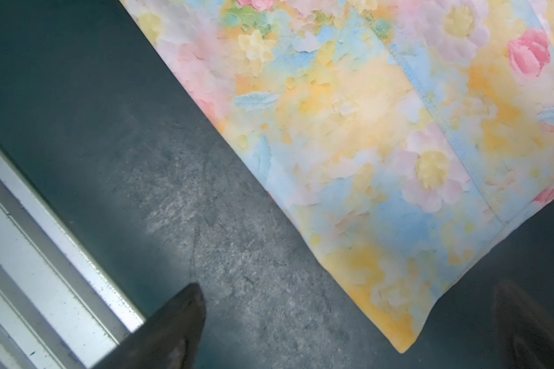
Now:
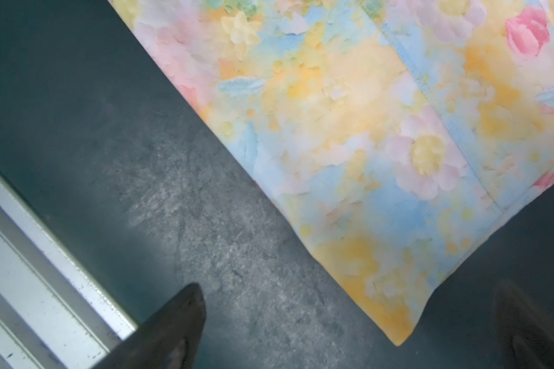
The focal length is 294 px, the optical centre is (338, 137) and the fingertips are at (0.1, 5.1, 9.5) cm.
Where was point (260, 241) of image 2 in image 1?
[271, 249]
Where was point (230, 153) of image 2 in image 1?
[244, 165]
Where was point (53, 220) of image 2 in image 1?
[75, 225]
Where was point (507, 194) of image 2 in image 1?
[509, 208]
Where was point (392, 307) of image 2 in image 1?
[397, 316]
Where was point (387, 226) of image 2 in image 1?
[392, 237]
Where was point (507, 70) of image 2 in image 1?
[509, 90]
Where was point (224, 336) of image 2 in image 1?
[235, 340]
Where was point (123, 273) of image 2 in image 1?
[140, 276]
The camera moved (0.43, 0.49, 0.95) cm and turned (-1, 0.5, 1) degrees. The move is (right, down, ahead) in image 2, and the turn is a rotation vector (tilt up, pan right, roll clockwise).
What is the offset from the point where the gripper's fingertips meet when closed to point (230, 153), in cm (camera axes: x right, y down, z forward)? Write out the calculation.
Same point in image 1: (244, 165)
Lens distortion: small
With the camera's turn undone = (244, 165) rotated by (1, -0.5, -1) degrees = (242, 162)
Parallax in x = 242 - 230 = 12 px
Pixels from centre = 242 - 338 = -96 px
Depth = (focal length × move right - pixels from centre × move ahead) / parallax = (294 × 0.43 - (-96) × 0.95) / 12 = (126.42 - (-91.2)) / 12 = 217.62 / 12 = 18.1 cm
Right of the camera = (x - centre x) × depth / focal length = (230 - 338) × 18.1 / 294 = -6.6 cm
Down from the camera = (y - centre y) × depth / focal length = (153 - 137) × 18.1 / 294 = 1.0 cm
From the fingertips = (right, down, depth) - fingertips = (-6.6, 1.0, 18.1) - (0.1, 5.1, 9.5) = (-6.7, -4.1, 8.6) cm
Between the fingers? no
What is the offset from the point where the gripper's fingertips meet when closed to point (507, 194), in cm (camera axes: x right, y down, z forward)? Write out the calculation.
Same point in image 1: (509, 208)
Lens distortion: small
With the camera's turn undone = (509, 208) rotated by (1, -0.5, -1) degrees = (506, 199)
Parallax in y = 199 - 194 = 5 px, too small to triangulate
Depth by eye ≈ 19.4 cm
Right of the camera ≈ 11.2 cm
Down from the camera ≈ 3.5 cm
From the fingertips = (right, down, depth) - fingertips = (11.2, 3.5, 19.4) - (0.1, 5.1, 9.5) = (11.1, -1.6, 9.9) cm
Between the fingers? no
